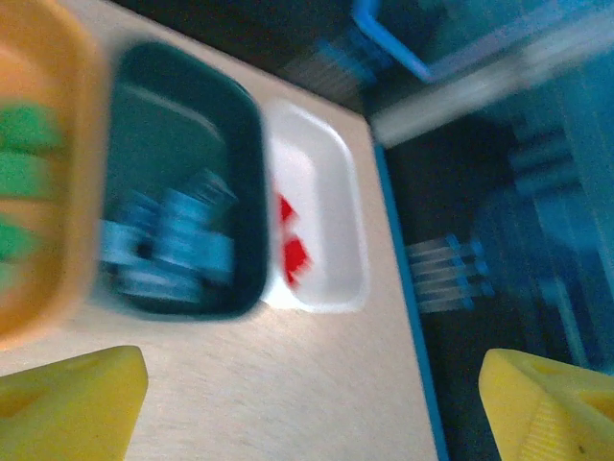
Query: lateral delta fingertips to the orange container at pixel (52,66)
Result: The off-center distance of the orange container at pixel (52,66) from the gripper centerline is 20.6cm left.
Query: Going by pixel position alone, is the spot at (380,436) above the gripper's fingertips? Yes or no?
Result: No.
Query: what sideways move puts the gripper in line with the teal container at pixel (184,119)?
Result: Centering the tool tip on the teal container at pixel (184,119) calls for a sideways translation of 13.8cm left.
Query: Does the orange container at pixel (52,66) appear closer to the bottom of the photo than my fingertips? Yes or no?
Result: No.
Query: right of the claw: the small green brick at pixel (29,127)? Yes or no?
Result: no
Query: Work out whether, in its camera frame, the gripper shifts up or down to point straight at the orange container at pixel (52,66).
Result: To face the orange container at pixel (52,66) head-on, the arm should shift in its camera frame up.
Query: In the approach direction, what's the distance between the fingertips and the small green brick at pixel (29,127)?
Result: The forward distance from the fingertips along the tool axis to the small green brick at pixel (29,127) is 19.7cm.
